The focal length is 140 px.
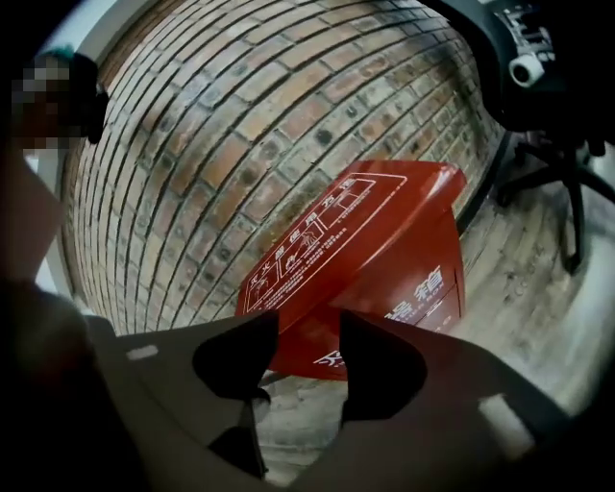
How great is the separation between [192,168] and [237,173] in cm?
10.6

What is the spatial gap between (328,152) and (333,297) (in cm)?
28.9

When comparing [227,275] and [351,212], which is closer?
[351,212]

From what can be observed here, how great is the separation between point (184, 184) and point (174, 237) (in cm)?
13.8

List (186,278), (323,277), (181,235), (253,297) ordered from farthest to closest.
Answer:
(186,278), (181,235), (253,297), (323,277)

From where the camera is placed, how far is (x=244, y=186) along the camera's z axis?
281 millimetres

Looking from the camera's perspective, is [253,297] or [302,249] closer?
[302,249]

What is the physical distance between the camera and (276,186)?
0.962 feet

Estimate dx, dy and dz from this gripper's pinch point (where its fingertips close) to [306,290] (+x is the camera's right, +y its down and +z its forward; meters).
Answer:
(0.004, -0.004, 0.033)

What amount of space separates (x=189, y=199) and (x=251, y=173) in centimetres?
15.6

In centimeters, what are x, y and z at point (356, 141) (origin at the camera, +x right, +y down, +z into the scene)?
(10.7, -22.2, 27.9)

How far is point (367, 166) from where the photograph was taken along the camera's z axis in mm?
200

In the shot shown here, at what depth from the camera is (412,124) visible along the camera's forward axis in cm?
27.1

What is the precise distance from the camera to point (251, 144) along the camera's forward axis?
250 mm

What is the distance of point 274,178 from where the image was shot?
285mm

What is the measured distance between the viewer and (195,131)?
21.4 centimetres

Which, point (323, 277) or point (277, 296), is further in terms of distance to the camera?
point (277, 296)

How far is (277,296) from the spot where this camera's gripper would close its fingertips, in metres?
0.074

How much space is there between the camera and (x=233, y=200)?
288 millimetres

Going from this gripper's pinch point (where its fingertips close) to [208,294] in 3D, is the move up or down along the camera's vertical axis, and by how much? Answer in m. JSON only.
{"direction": "down", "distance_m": 0.107}

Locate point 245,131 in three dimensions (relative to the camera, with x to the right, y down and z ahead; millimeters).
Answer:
(-127, -221, 237)

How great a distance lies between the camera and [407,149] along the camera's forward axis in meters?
0.298

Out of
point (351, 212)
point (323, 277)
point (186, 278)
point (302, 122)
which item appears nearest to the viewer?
point (323, 277)

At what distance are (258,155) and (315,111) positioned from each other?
15.0 centimetres

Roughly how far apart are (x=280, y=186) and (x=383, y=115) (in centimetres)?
30.4

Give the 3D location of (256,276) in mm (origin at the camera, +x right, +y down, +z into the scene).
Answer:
(-102, 68, 266)

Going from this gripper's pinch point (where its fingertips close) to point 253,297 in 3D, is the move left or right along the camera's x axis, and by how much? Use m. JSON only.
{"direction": "left", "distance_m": 0.085}
